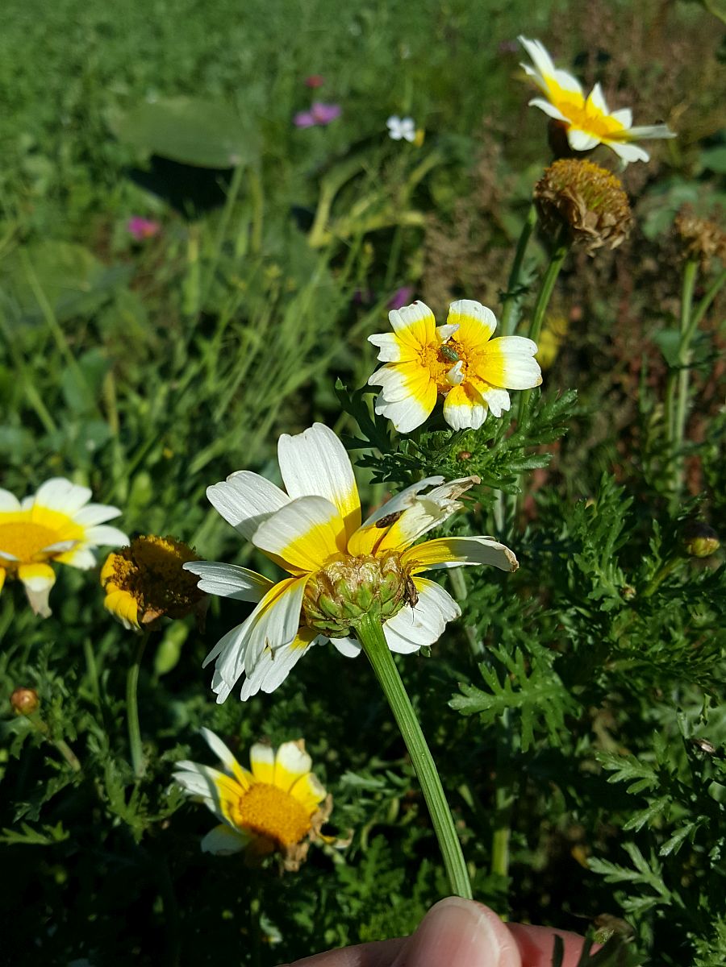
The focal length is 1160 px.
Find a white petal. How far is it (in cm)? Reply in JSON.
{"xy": [256, 635], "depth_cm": 18.7}
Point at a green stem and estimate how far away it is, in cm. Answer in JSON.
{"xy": [415, 750], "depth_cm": 18.9}
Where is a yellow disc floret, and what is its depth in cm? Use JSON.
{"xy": [271, 814], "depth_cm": 26.3}
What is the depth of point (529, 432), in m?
0.233
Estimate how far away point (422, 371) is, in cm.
21.7
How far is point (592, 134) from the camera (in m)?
0.265
